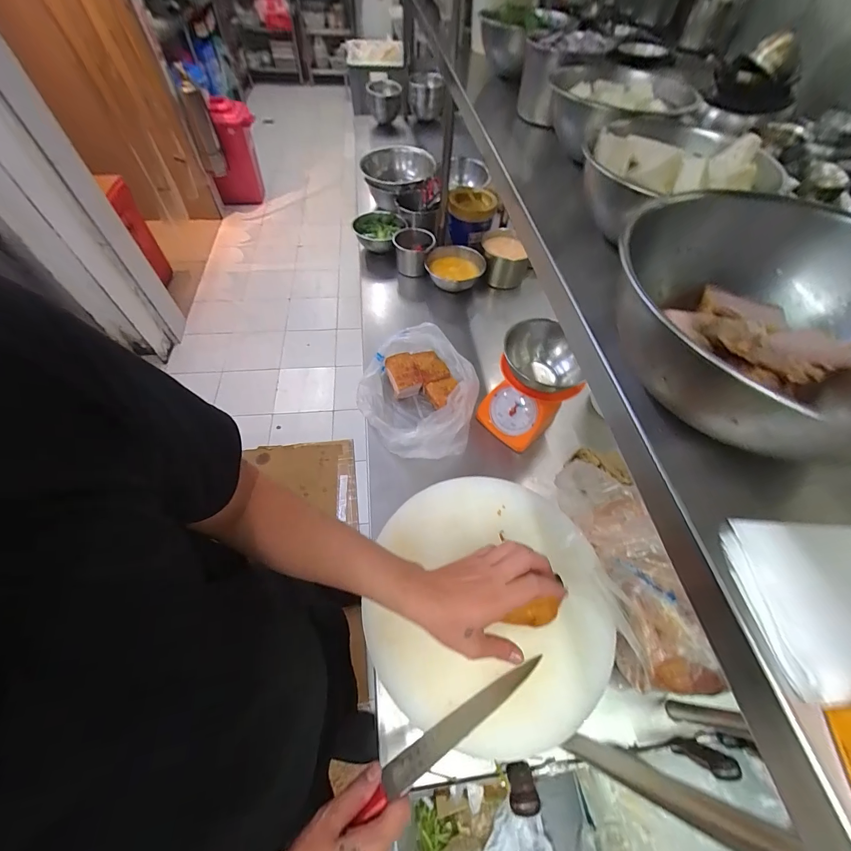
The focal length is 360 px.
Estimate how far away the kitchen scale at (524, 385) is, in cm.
73.4
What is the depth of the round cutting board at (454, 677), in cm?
51.6
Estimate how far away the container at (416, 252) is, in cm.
108.7
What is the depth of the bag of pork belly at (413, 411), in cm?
79.2
